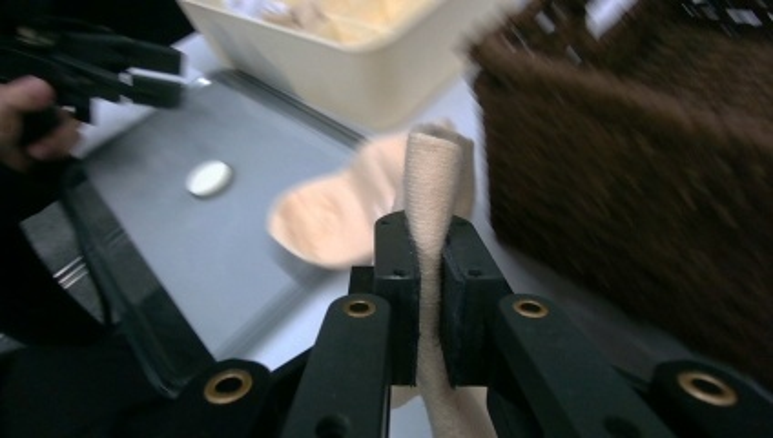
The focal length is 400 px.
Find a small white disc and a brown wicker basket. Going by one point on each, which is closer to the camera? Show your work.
Small white disc: at (210, 176), depth: about 31.3 cm
Brown wicker basket: at (629, 114), depth: about 11.4 cm
Compare the depths: 11.4 < 31.3
Closer: brown wicker basket
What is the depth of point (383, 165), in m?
0.246
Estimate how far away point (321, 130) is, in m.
0.324
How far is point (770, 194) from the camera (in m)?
0.103
